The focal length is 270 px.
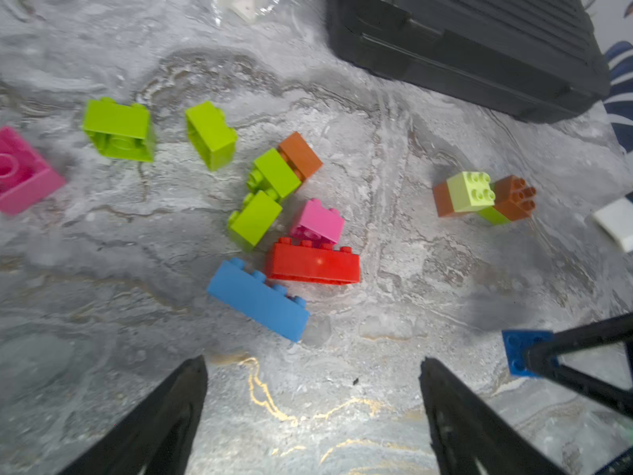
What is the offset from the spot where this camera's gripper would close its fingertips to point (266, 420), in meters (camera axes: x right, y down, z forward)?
(-0.032, 0.068, 0.084)

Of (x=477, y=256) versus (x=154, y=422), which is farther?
(x=477, y=256)

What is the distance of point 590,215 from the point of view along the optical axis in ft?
1.264

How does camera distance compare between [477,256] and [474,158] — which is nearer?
[477,256]

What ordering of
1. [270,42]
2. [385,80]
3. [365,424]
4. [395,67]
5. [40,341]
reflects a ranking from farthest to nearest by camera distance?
[385,80] → [395,67] → [270,42] → [365,424] → [40,341]

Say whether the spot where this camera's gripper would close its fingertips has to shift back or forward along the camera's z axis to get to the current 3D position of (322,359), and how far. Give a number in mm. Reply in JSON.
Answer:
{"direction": "forward", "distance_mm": 105}

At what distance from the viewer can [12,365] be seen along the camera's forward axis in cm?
14.1

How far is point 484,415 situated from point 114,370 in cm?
18.5

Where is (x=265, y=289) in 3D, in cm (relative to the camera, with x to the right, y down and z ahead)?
(-3.2, 3.0, 16.6)

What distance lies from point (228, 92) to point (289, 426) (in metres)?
0.242

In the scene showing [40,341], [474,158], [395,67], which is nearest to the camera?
[40,341]

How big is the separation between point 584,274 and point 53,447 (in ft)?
1.730

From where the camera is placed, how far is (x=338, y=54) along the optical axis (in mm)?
271

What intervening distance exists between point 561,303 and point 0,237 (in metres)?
0.502

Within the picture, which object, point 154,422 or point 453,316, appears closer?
point 154,422

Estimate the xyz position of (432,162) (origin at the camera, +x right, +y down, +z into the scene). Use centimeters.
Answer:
(12.6, -7.8, 28.9)

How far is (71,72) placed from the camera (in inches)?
6.91

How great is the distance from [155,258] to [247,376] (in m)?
0.095

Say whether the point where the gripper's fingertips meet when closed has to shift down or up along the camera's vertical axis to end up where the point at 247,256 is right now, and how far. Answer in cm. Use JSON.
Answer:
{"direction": "up", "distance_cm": 3.3}

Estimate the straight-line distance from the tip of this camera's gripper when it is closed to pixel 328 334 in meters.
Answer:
0.114

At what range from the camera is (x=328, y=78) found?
0.260 m

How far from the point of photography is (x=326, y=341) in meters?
0.207

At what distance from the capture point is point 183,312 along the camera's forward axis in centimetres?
17.5

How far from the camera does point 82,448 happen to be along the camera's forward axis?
0.146 meters

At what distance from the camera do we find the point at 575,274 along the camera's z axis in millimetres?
342

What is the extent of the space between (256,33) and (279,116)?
81 millimetres

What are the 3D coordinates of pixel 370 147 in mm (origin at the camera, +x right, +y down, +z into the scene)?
(53, -84, 261)
